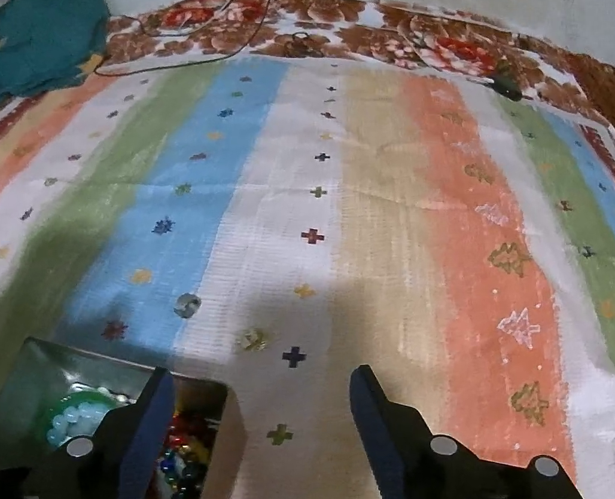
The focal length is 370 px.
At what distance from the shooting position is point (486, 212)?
35.9cm

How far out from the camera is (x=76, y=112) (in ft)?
1.692

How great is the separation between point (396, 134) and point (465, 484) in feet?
1.478

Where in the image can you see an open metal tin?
(224,484)

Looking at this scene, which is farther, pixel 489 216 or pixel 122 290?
pixel 489 216

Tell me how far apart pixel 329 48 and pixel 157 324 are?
649 mm

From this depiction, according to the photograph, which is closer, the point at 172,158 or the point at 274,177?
the point at 274,177

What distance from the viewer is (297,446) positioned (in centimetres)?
20.3

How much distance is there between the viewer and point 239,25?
2.487 ft

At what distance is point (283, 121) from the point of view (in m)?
0.463

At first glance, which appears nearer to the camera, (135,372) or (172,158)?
(135,372)

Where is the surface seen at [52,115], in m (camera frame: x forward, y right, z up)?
(0.518, -0.447, 0.258)

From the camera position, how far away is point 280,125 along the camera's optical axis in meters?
0.456

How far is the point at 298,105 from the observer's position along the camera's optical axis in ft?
1.638

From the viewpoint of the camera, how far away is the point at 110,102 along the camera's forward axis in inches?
20.74

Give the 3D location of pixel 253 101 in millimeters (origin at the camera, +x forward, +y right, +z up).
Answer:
(508, -74, 219)

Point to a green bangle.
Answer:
(54, 414)

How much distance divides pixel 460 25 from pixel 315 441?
95.0 centimetres

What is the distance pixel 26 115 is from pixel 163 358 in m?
0.643
